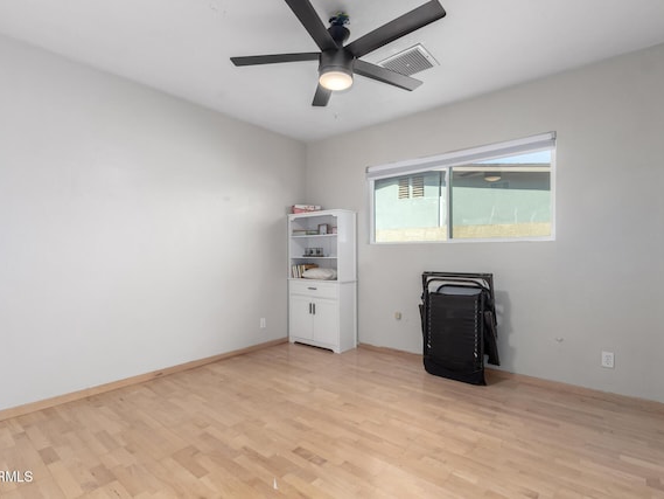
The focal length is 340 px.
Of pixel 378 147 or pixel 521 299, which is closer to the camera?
pixel 521 299

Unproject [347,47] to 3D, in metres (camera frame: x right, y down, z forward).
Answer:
(0.09, -1.20, 2.02)

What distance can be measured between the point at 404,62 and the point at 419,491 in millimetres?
2779

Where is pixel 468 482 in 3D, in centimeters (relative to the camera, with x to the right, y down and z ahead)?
(67, 114, 169)

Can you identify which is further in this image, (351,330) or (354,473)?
(351,330)

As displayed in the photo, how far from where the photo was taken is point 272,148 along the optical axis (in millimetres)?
4282

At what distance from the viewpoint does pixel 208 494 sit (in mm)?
1581

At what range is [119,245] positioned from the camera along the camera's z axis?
2.87 metres

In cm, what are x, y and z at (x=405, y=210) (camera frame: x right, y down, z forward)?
(84, -44, 393)

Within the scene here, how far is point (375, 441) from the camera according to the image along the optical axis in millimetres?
2051

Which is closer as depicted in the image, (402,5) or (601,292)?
(402,5)

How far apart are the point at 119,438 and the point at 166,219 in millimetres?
1875

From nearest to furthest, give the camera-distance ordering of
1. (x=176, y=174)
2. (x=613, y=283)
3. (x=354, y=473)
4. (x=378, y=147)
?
(x=354, y=473) < (x=613, y=283) < (x=176, y=174) < (x=378, y=147)

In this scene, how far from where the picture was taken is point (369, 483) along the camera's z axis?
65.7 inches

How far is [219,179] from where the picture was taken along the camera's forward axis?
12.1 ft

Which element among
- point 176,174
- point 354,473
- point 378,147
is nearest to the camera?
point 354,473

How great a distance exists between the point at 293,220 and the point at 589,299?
3.17 m

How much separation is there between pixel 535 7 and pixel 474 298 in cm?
206

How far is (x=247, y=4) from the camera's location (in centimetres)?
204

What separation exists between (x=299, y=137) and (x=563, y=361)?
12.3 feet

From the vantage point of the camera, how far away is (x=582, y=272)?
2788 millimetres

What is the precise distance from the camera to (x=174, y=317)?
326 cm

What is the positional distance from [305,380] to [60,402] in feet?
6.20
